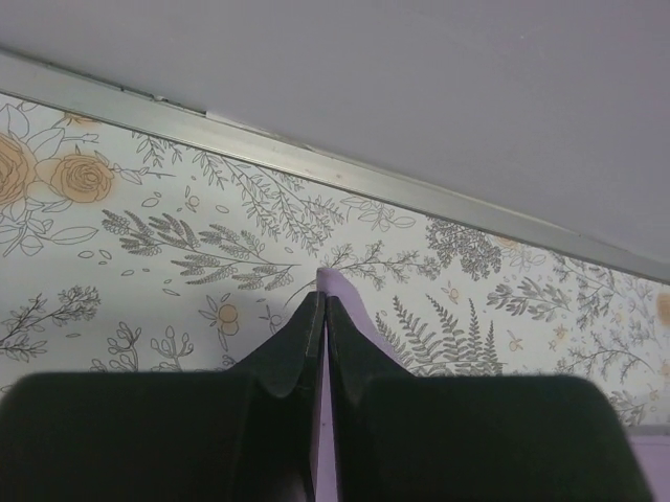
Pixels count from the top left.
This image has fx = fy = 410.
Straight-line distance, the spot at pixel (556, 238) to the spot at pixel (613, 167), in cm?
Just about 11.1cm.
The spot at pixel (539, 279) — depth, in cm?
36.2cm from the camera.
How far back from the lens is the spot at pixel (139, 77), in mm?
The spot at pixel (139, 77) sits about 236mm away.
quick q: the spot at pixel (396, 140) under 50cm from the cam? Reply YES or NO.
YES
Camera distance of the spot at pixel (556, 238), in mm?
Its depth is about 390mm.
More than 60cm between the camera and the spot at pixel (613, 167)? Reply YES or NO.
NO
